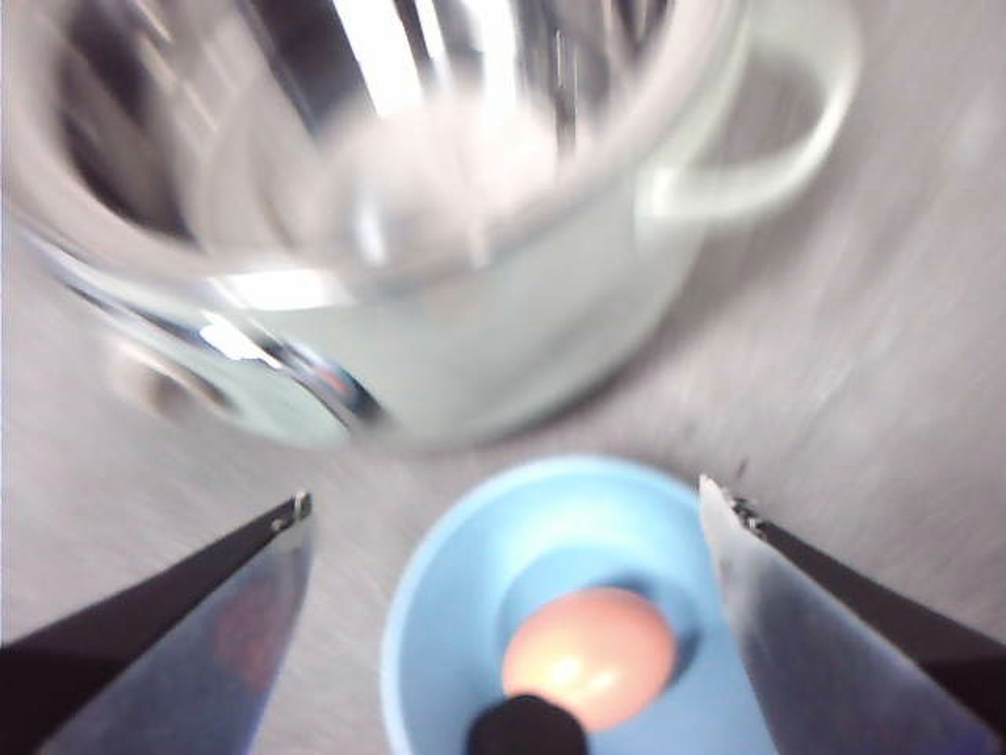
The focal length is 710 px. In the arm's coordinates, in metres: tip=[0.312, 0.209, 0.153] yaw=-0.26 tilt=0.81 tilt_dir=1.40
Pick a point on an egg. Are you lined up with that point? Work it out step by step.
Egg: at (590, 648)
Going straight down, the gripper lands at: (546, 599)
Gap right in the image: about 0.014 m
Gap up in the image: about -0.016 m
Image right, in the arm's axes = (cos(yaw), sin(yaw)) = (cos(-0.26), sin(-0.26)) = (0.966, -0.257)
Image up, in the arm's axes = (-sin(yaw), cos(yaw)) = (0.257, 0.966)
Move = gap right * image right + gap up * image up = 0.014 * (0.966, -0.257) + (-0.016) * (0.257, 0.966) = (0.009, -0.019) m
New position = tip + move = (0.312, 0.209) + (0.009, -0.019) = (0.321, 0.190) m
Distance to move = sqrt(0.009^2 + (-0.019)^2) = 0.021 m
Lined up (within 0.02 m)? 0.021 >= 0.02, so no
